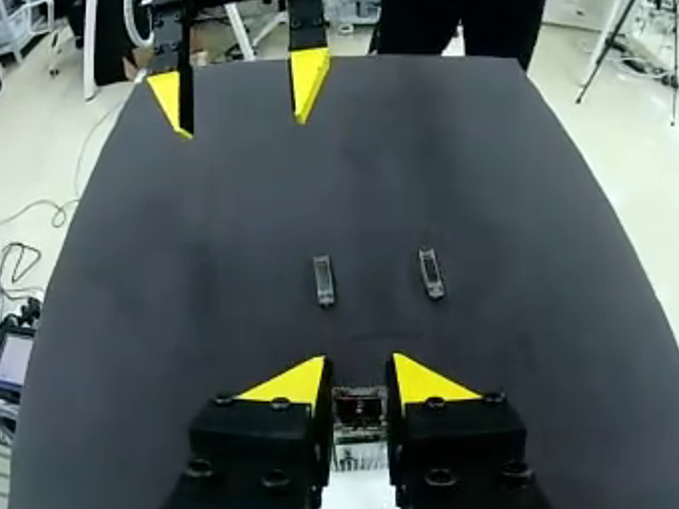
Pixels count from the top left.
<question>I need to know if the small dark oblong optical module near (324,282) is closer than 80 cm to the camera. Answer yes or no.</question>
<answer>yes</answer>
<question>Does pixel (668,50) lie beyond 180 cm of the camera? Answer yes or no.</question>
<answer>yes</answer>
<question>Tell me the distance between the camera and pixel (198,404). Give it in cm.</question>
<answer>33.6</answer>
<question>Pixel (668,50) is how far from pixel (658,144)? Give it in cm.</question>
<answer>150.5</answer>
